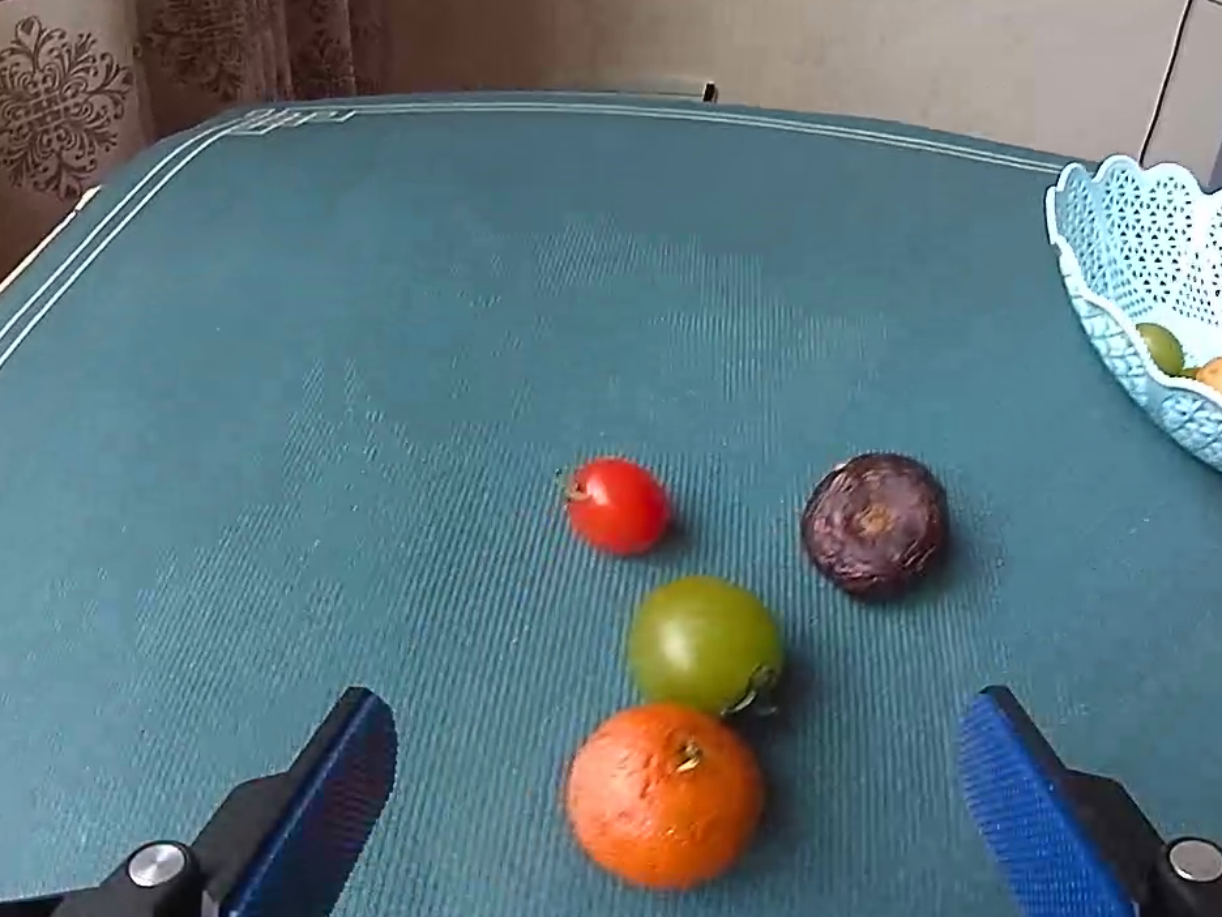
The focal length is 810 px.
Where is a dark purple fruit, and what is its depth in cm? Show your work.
Pixel: (877, 508)
Opposite edges: (823, 477), (928, 567)
Size in pixels = √((928 - 823)² + (567 - 477)²) = 138 px
Physical size ≈ 3.8 cm
Depth = focal length × physical size / size in pixels = 810 × 3.8 / 138 = 22.3 cm
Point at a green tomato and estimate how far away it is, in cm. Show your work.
Pixel: (704, 639)
Opposite edges: (631, 626), (782, 662)
Size in pixels = √((782 - 631)² + (662 - 626)²) = 155 px
Physical size ≈ 3.5 cm
Depth = focal length × physical size / size in pixels = 810 × 3.5 / 155 = 18.3 cm
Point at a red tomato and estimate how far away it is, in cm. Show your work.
Pixel: (616, 503)
Opposite edges: (570, 483), (664, 530)
Size in pixels = √((664 - 570)² + (530 - 483)²) = 105 px
Physical size ≈ 2.8 cm
Depth = focal length × physical size / size in pixels = 810 × 2.8 / 105 = 21.6 cm
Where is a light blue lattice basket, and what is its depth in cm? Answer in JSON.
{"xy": [1146, 250], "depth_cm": 34.3}
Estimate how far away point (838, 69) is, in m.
1.314
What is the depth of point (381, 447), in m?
0.241
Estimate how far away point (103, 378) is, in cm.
25.1
